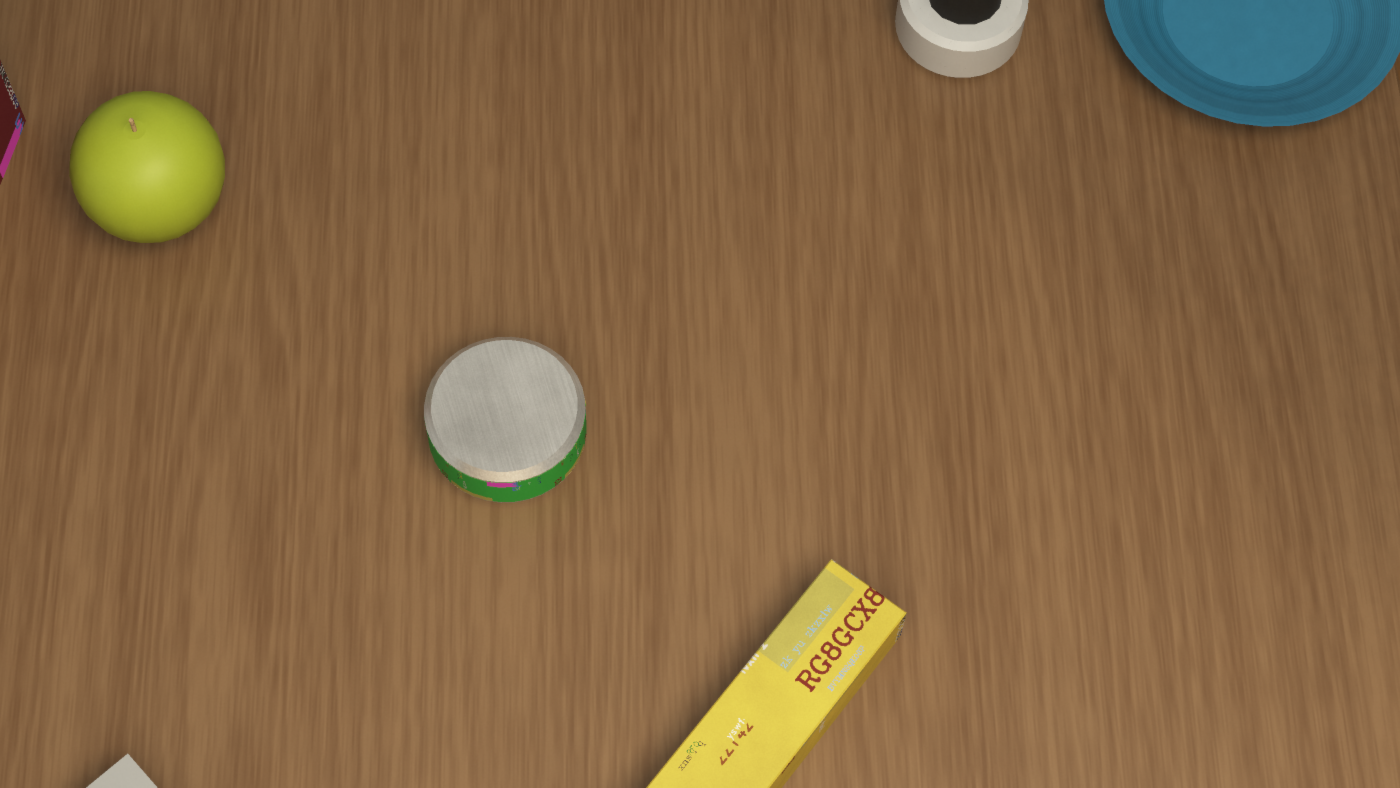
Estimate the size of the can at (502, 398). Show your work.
Physical size ≈ 8.9 cm
Edges: (491, 338), (521, 500)
Size in pixels = √((521 - 491)² + (500 - 338)²) = 165 px
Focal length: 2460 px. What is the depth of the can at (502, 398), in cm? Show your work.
Distance = focal length · physical size / size in pixels = 2460 · 8.9 / 165 = 132.7 cm
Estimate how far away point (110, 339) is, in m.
1.343
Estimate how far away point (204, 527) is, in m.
1.296
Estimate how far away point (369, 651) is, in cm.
126.8
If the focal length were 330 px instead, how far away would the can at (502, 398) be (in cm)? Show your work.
Distance = focal length · physical size / size in pixels = 330 · 8.9 / 165 = 17.8 cm
